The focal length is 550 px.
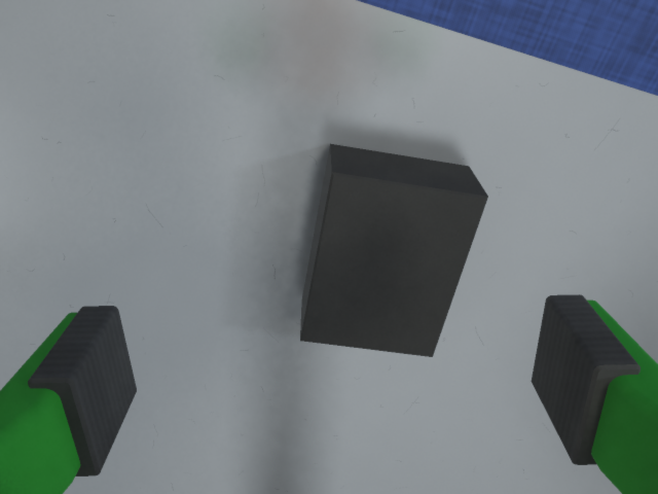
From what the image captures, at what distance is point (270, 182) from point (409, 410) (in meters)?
0.145

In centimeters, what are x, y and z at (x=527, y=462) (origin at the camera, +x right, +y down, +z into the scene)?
(11.3, 12.2, 31.1)

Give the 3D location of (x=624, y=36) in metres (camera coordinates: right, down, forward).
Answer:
(0.106, -0.075, 0.197)

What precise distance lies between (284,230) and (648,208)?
0.154 metres

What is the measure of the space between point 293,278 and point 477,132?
100mm

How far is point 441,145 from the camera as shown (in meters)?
0.216

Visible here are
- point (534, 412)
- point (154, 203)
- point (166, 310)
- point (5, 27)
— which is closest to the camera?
point (5, 27)

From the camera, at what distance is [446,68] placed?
20.1cm

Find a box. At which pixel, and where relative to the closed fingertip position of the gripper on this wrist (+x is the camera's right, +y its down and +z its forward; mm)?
[388,250], offset (21, -17, 101)

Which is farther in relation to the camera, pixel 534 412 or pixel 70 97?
pixel 534 412

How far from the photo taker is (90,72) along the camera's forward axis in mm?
200

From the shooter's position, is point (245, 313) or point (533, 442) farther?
point (533, 442)

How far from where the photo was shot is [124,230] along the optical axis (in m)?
0.232

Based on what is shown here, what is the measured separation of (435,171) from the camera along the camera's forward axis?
0.681 ft

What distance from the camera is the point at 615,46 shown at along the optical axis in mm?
198

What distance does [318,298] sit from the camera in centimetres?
21.5

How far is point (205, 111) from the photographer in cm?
20.8

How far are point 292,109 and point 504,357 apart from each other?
6.28 inches
